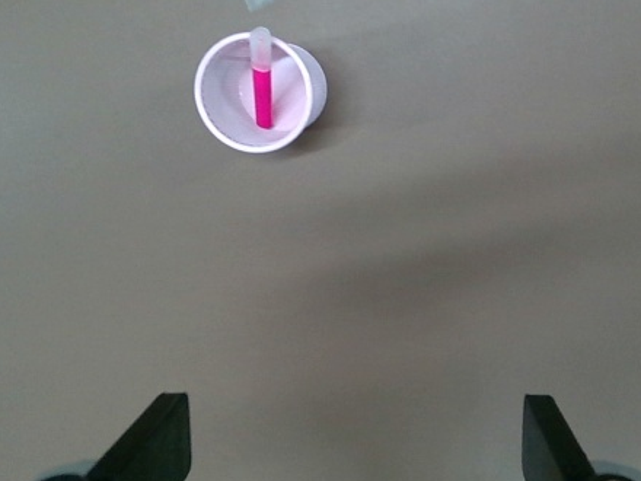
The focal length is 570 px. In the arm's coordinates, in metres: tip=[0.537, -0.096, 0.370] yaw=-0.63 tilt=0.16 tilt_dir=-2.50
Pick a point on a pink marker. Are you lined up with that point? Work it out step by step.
Pink marker: pixel (260, 40)
Going straight down, the gripper lands at: (402, 161)
Gap right in the image ≈ -0.099 m
Gap up in the image ≈ 0.110 m
Image right, in the arm's axes = (cos(yaw), sin(yaw)) = (cos(-0.63), sin(-0.63)) = (0.808, -0.589)
Image up, in the arm's axes = (-sin(yaw), cos(yaw)) = (0.589, 0.808)
Move = gap right * image right + gap up * image up = -0.099 * (0.808, -0.589) + 0.110 * (0.589, 0.808) = (-0.015, 0.147) m
New position = tip + move = (0.537, -0.096) + (-0.015, 0.147) = (0.522, 0.051) m
Distance to move = sqrt((-0.015)^2 + 0.147^2) = 0.148 m
Lined up (within 0.02 m)? 0.148 >= 0.02, so no
